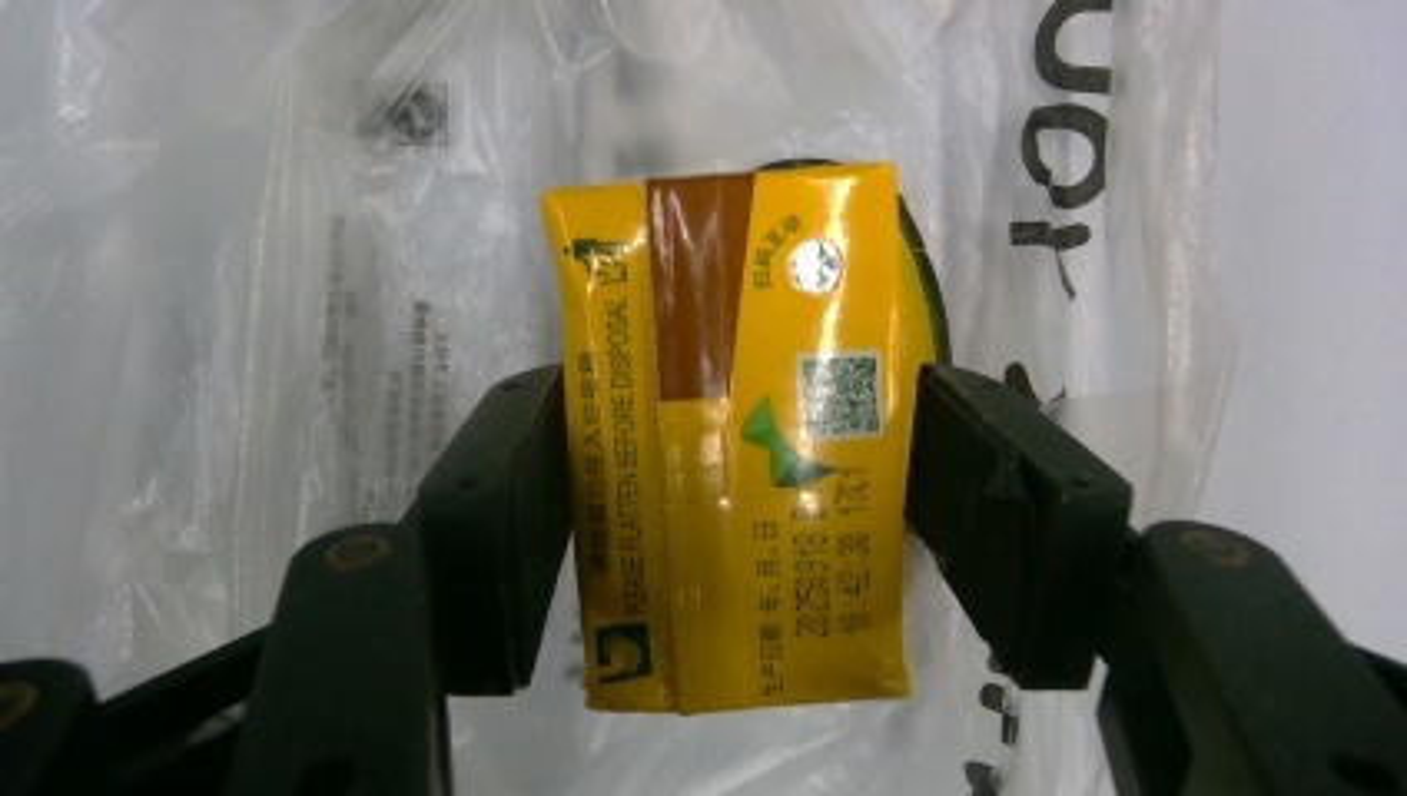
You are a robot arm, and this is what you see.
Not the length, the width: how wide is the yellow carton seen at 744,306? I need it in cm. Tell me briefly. 3.6 centimetres or so.
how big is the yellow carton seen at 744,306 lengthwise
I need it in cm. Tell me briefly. Probably 6.1 centimetres.
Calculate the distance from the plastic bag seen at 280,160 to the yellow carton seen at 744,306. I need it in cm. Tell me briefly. I get 14.2 centimetres.
